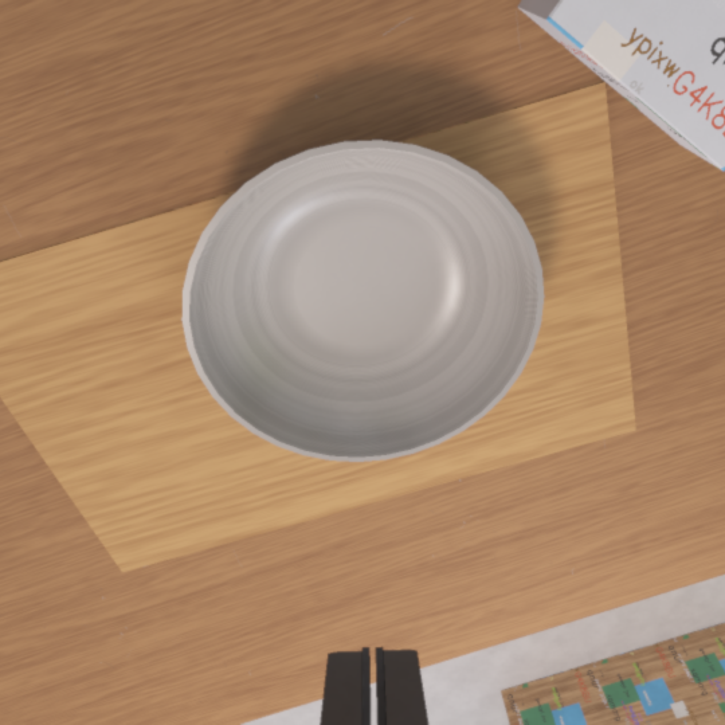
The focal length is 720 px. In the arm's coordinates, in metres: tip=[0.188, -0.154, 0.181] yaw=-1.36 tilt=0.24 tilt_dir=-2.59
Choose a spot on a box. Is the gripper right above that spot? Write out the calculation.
Box: pixel (702, 58)
Going straight down, the gripper lands at: (319, 184)
Gap right in the image ~ 0.151 m
Gap up in the image ~ 0.054 m
Image right, in the arm's axes = (cos(yaw), sin(yaw)) = (cos(-1.36), sin(-1.36)) = (0.209, -0.978)
Image up, in the arm's axes = (-sin(yaw), cos(yaw)) = (0.978, 0.209)
Move = gap right * image right + gap up * image up = 0.151 * (0.209, -0.978) + 0.054 * (0.978, 0.209) = (0.084, -0.136) m
Target = tip + move = (0.188, -0.154) + (0.084, -0.136) = (0.272, -0.290) m
Distance to move = sqrt(0.084**2 + (-0.136)**2) = 0.160 m
Lined up (within 0.02 m)? 0.160 >= 0.02, so no
